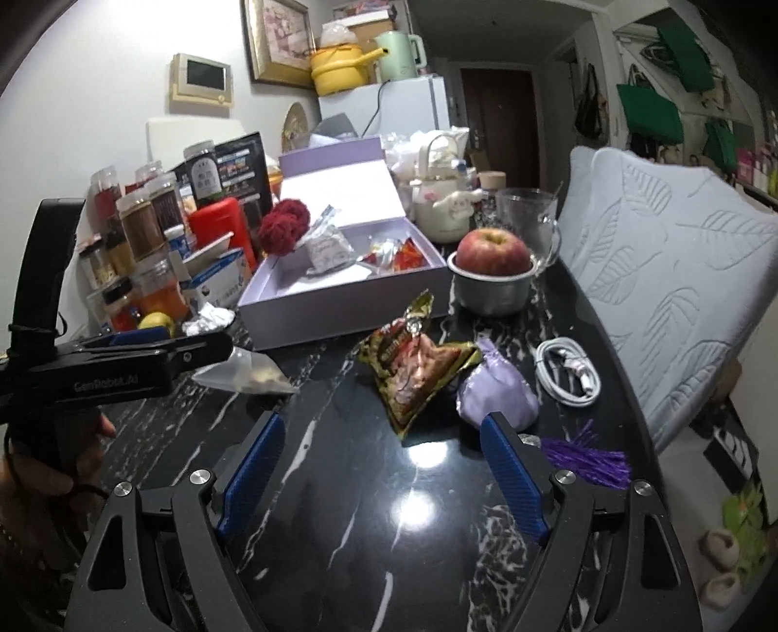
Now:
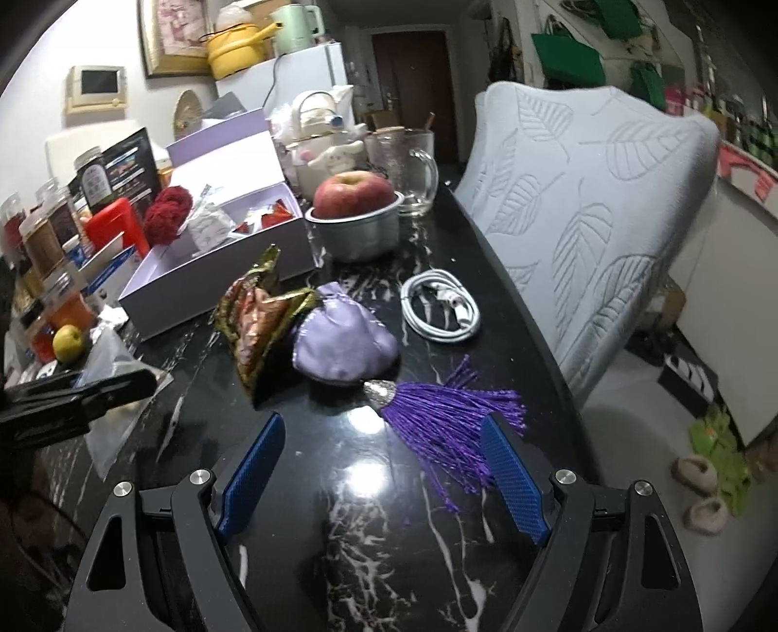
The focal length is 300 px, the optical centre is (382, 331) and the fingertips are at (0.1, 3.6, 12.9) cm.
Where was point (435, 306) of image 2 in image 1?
[561, 372]
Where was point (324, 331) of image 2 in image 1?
[489, 386]
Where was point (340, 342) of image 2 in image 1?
[503, 399]
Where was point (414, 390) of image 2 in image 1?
[553, 445]
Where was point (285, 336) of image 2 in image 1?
[448, 384]
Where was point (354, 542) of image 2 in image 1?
[498, 569]
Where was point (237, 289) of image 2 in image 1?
[396, 329]
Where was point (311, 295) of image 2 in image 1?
[477, 351]
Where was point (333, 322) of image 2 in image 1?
[497, 379]
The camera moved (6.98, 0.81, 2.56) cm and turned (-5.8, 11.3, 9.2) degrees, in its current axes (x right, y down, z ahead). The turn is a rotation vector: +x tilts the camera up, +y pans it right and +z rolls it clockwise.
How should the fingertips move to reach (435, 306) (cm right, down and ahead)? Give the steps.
Same point in image 1: (561, 372)
Lens distortion: too large to triangulate
Depth by eye: about 22.9 cm
Right of the camera = (x - centre x) * depth / focal length = (435 - 382) * 22.9 / 300 = 4.0 cm
Down from the camera = (y - centre y) * depth / focal length = (306 - 331) * 22.9 / 300 = -1.9 cm
Offset = (right, down, depth) - fingertips = (4.0, -1.9, 22.9) - (0.1, 3.6, 12.9) = (3.9, -5.5, 10.0) cm
Between the fingers? no
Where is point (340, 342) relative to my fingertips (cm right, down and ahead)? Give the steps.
Same point in image 1: (503, 399)
Lens distortion: too large to triangulate
Depth by eye: about 16.9 cm
Right of the camera = (x - centre x) * depth / focal length = (340 - 382) * 16.9 / 300 = -2.4 cm
Down from the camera = (y - centre y) * depth / focal length = (342 - 331) * 16.9 / 300 = 0.6 cm
Offset = (right, down, depth) - fingertips = (-2.4, 0.6, 16.9) - (0.1, 3.6, 12.9) = (-2.5, -3.0, 4.0) cm
Between the fingers? no
